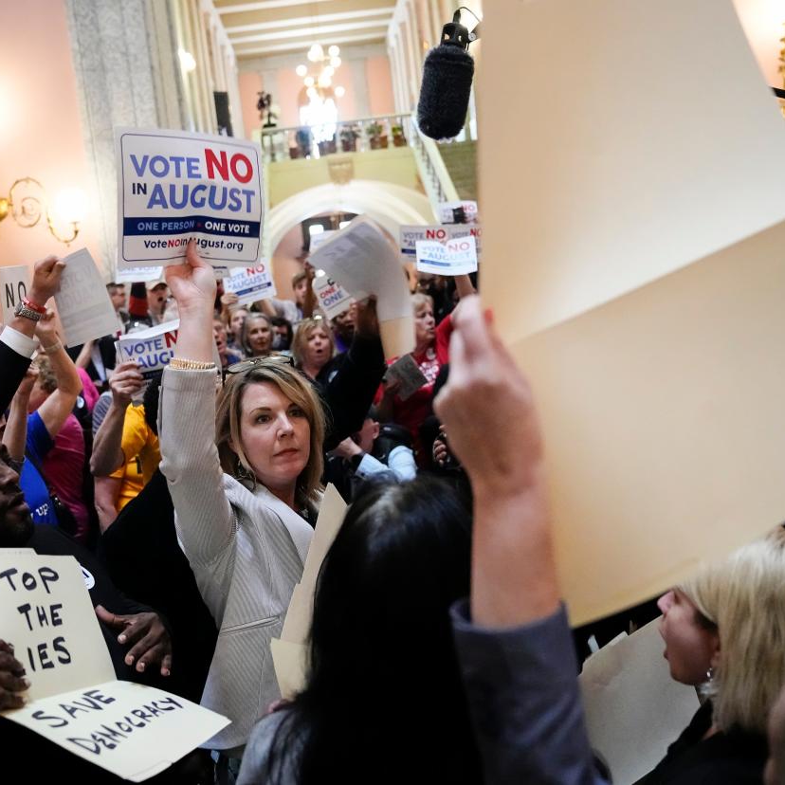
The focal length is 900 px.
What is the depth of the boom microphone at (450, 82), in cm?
202.3
